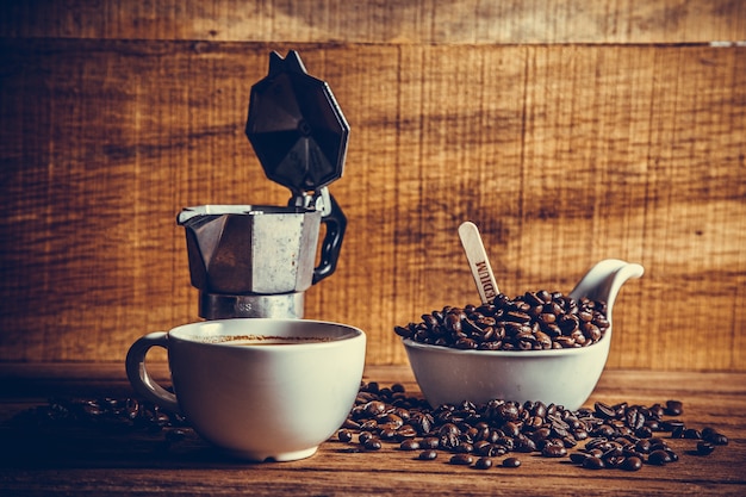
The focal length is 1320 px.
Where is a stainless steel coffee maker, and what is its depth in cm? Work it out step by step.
Position in the image: (268, 233)
Opposite edges: (240, 316), (314, 78)
Size in the image = sqrt((314 - 240)**2 + (316 - 78)**2) = 249 px
Actual size ~ 15.0 cm
Depth = focal length * actual size / size in the image = 1320 * 15.0 / 249 = 79.5 cm
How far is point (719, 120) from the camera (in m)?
0.94
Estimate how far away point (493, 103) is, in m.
0.94
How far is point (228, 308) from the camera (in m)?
0.78
